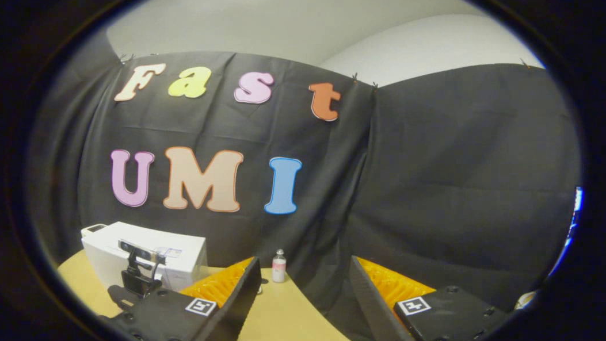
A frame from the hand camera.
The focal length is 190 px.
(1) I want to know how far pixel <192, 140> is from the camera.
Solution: 756 millimeters
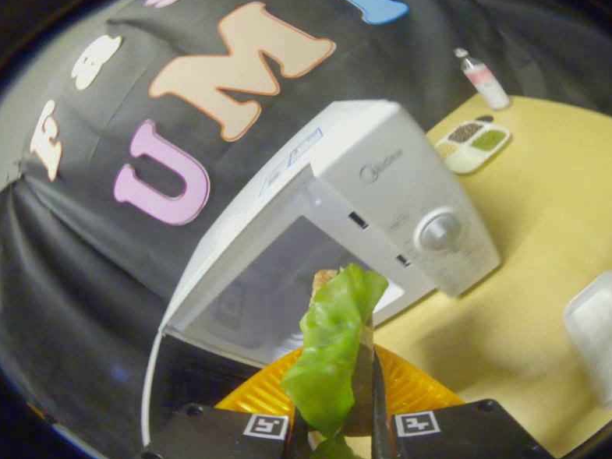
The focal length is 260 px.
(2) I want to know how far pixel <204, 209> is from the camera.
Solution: 626 millimeters
